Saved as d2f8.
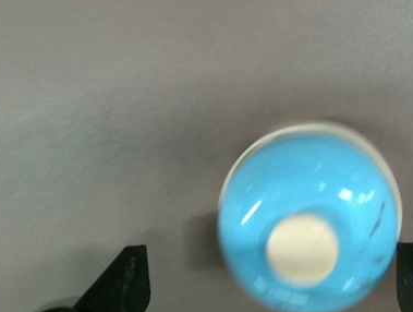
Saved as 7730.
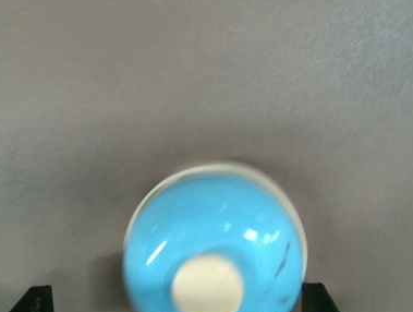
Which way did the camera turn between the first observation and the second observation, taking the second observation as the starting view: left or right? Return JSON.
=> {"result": "left"}
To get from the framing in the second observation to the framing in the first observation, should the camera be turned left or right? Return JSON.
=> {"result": "left"}
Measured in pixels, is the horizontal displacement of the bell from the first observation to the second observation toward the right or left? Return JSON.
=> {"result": "left"}
